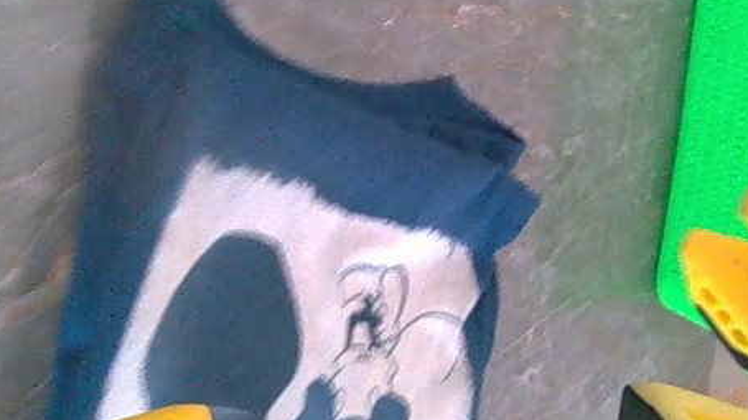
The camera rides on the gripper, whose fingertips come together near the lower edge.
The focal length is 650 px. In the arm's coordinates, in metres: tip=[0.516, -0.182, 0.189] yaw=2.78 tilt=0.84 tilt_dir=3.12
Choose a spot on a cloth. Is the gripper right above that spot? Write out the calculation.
Cloth: at (294, 229)
Spot straight below the gripper: (39, 217)
Error right in the picture ≈ 0.069 m
Error up in the picture ≈ -0.011 m
Picture right, in the arm's axes = (cos(yaw), sin(yaw)) = (cos(2.78), sin(2.78)) = (-0.935, 0.354)
Picture up, in the arm's axes = (-sin(yaw), cos(yaw)) = (-0.354, -0.935)
Move = error right × picture right + error up × picture up = 0.069 × (-0.935, 0.354) + (-0.011) × (-0.354, -0.935) = (-0.061, 0.035) m
New position = tip + move = (0.516, -0.182) + (-0.061, 0.035) = (0.455, -0.147) m
Distance to move = √((-0.061)² + 0.035²) = 0.070 m
Lined up (within 0.02 m)? 0.070 ≥ 0.02, so no
